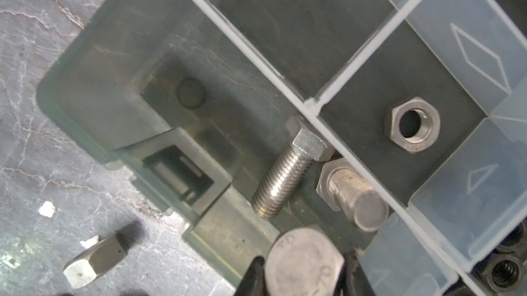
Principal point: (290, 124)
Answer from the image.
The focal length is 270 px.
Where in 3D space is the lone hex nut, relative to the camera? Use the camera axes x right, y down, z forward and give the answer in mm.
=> (57, 4, 140)
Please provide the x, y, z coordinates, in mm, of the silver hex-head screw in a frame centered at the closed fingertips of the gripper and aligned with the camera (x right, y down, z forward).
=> (1, -6, -17)
